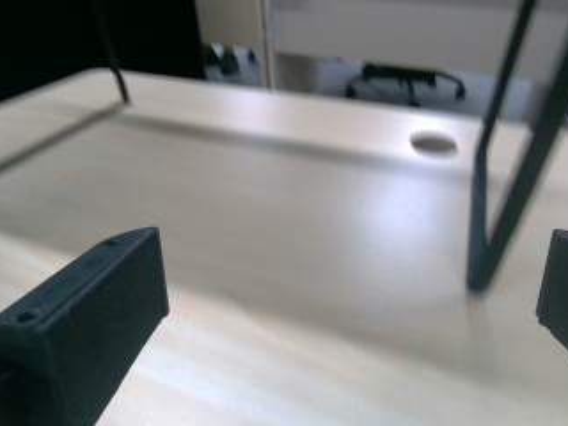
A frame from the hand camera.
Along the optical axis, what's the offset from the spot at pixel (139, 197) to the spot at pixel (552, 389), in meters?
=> -0.169
